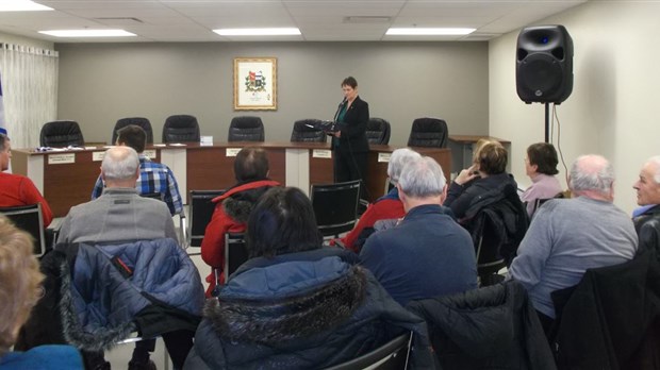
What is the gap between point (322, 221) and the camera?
14.1 feet

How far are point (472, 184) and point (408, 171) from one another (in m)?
1.22

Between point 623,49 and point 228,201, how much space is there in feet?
13.8

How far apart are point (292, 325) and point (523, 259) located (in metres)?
1.24

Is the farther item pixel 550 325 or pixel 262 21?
pixel 262 21

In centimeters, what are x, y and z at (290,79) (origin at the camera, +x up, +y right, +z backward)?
(181, -68, -1016)

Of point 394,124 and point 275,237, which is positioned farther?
point 394,124

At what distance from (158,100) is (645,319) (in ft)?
30.7

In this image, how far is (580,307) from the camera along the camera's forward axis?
78.7 inches

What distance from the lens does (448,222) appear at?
202 centimetres

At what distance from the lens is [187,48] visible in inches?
401

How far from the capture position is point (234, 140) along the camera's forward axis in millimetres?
8383

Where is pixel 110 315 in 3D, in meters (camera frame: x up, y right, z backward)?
(-0.46, -0.78, -2.11)

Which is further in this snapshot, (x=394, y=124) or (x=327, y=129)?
(x=394, y=124)

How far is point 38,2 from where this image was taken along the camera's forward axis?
19.6ft

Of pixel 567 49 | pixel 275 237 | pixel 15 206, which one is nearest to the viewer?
pixel 275 237

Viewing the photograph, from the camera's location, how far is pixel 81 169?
6.68 meters

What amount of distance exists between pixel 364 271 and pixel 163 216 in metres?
1.28

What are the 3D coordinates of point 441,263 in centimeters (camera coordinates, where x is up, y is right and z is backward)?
(-25, 35, -190)

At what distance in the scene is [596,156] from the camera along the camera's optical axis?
2438 millimetres

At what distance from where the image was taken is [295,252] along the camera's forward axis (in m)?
1.69

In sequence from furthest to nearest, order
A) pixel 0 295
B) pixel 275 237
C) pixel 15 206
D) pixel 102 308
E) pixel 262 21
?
pixel 262 21 > pixel 15 206 > pixel 102 308 > pixel 275 237 > pixel 0 295

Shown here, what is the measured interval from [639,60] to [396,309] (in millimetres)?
4555
